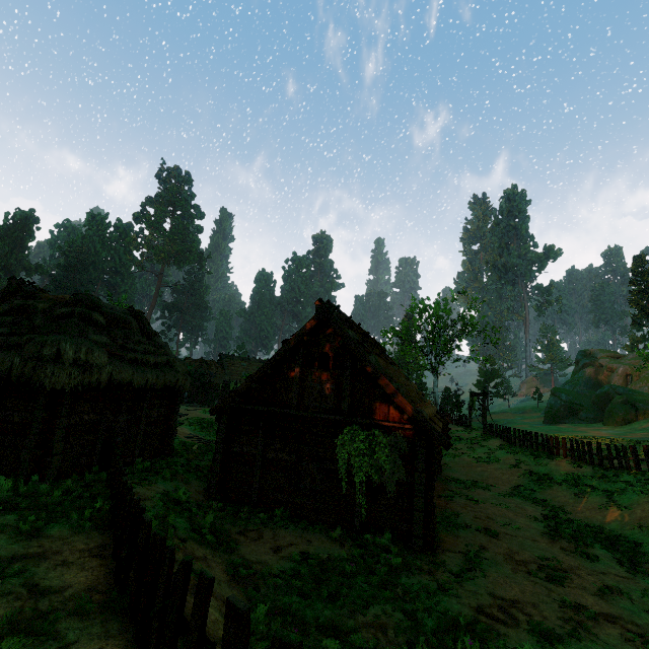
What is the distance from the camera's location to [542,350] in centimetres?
7906

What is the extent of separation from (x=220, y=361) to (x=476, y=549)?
50.4 m

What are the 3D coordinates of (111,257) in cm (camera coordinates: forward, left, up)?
(7762, 5106, 1613)

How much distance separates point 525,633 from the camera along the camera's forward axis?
673 centimetres

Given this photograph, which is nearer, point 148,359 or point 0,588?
point 0,588

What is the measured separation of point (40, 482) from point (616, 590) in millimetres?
15888

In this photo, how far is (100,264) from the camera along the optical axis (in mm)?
73625

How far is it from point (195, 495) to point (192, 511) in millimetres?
2651

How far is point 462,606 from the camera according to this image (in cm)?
741

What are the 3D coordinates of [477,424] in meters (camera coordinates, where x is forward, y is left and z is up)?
(51.00, -23.99, -15.70)

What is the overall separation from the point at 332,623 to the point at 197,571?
9.55 feet

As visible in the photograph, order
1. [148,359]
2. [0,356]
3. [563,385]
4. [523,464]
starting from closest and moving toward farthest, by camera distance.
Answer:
[0,356]
[148,359]
[523,464]
[563,385]

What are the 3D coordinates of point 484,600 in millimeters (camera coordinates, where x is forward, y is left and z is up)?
(7715, -3797, -6570)

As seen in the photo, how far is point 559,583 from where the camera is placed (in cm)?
875

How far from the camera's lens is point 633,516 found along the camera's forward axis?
12.9 meters

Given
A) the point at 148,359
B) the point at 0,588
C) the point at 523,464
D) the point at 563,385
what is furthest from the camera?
the point at 563,385

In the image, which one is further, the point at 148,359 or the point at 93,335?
the point at 148,359

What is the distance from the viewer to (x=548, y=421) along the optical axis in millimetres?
45344

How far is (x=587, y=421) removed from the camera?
41.5 meters

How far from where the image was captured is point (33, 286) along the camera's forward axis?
60.8ft

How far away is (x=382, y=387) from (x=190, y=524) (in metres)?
6.94

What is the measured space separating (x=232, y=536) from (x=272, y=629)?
13.7ft

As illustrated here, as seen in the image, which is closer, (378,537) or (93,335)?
(378,537)
